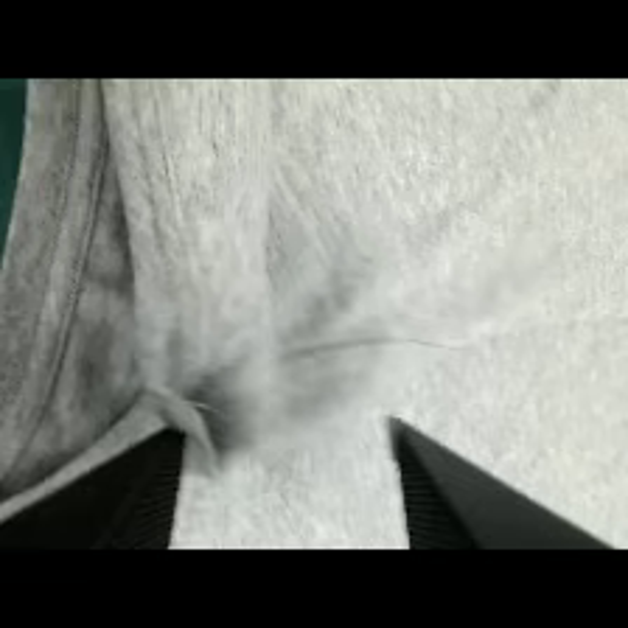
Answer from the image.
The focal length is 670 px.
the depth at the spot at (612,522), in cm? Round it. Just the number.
34
